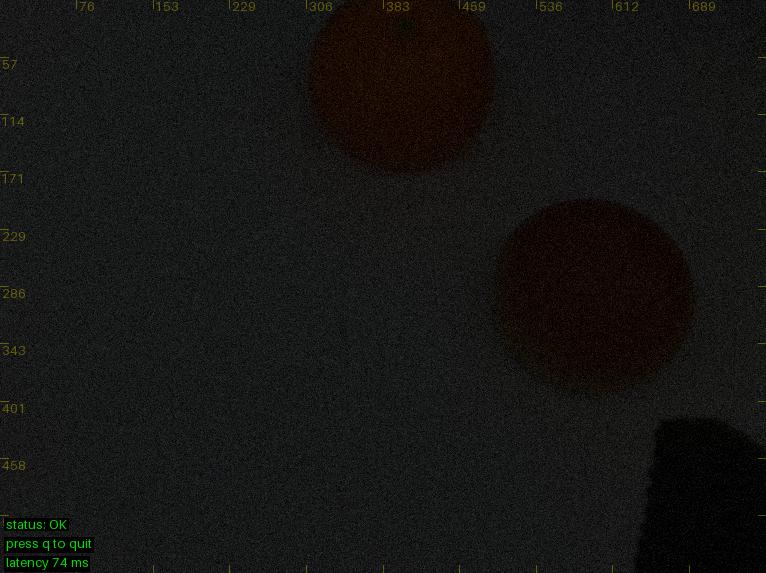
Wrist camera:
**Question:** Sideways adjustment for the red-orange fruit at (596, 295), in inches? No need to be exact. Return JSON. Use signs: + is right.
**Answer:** {"right_in": 4}

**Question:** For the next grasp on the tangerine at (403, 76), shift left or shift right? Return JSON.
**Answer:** {"estimate": "right"}

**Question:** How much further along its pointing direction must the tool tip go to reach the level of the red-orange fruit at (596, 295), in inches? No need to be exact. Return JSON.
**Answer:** {"estimate_in": 8}

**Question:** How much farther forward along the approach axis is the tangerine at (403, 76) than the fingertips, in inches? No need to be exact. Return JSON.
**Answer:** {"estimate_in": 11}

